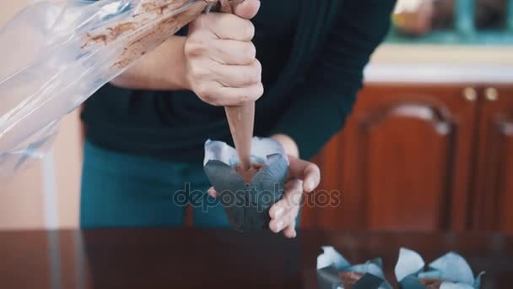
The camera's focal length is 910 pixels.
Width of the cupcake in paper liner at <247, 188> greater than 5 cm?
A) No
B) Yes
B
